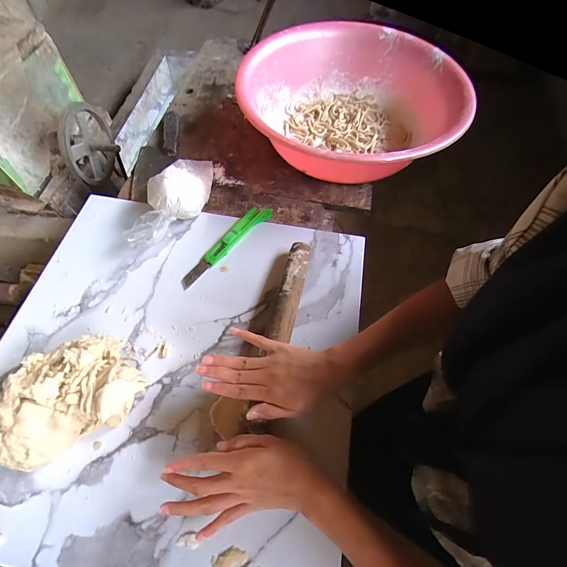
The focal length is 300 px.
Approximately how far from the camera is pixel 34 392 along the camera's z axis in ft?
1.12

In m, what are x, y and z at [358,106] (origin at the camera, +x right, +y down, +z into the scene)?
(0.167, -0.393, 0.674)

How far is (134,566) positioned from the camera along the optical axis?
322 mm

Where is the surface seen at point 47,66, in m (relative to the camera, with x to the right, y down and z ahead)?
(-0.586, -0.539, 0.751)

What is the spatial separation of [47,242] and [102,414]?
64.9 centimetres

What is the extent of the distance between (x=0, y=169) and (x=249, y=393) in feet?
2.56

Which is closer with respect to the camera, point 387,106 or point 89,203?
point 89,203

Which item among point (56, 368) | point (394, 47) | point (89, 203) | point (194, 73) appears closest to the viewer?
point (56, 368)

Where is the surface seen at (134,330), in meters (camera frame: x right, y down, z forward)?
(-0.214, 0.068, 0.434)

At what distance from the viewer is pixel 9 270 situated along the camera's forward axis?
897mm

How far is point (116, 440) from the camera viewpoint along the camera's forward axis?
372 mm

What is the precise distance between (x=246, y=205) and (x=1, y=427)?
0.45 m

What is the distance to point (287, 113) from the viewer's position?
666 mm

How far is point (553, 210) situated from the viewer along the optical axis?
0.711 feet

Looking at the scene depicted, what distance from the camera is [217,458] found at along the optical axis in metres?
0.32

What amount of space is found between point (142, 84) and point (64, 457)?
2.00m

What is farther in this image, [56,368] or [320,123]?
[320,123]

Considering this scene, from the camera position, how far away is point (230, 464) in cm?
31.5

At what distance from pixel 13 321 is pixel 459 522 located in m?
0.65

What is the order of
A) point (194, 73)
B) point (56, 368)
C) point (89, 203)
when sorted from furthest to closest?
point (194, 73), point (89, 203), point (56, 368)

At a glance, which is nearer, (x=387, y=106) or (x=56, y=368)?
(x=56, y=368)

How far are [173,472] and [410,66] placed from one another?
0.81 metres

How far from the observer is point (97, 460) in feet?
1.19
